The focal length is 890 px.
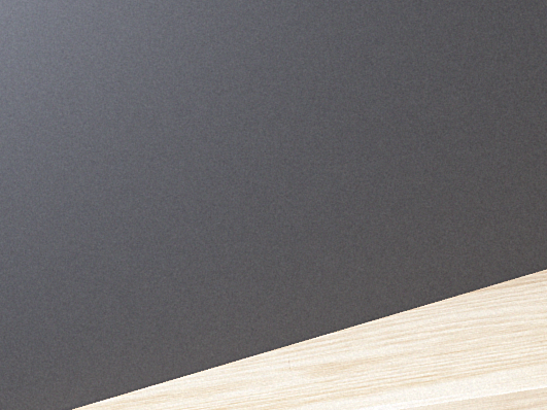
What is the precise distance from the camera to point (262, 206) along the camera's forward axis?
1.430ft

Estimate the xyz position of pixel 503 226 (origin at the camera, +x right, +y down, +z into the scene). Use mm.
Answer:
(119, 11, 462)

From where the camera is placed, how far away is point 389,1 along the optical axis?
41.3 cm

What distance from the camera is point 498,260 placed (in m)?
0.468

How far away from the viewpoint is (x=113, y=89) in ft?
1.328

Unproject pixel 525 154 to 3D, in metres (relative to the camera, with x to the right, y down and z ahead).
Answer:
(0.127, -0.026, 0.450)

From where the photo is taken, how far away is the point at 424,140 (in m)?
0.439

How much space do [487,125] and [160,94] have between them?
0.162 metres

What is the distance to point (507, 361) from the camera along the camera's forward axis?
16.05 inches

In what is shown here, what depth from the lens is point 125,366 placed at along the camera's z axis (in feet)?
1.485

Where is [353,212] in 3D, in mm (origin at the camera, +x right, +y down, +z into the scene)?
(40, 4, 445)

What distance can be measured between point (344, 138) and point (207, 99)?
70 mm

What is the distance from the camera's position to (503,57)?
1.414 ft

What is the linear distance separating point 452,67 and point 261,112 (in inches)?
3.74

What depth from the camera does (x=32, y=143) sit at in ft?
1.334

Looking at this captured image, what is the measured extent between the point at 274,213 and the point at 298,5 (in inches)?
3.99
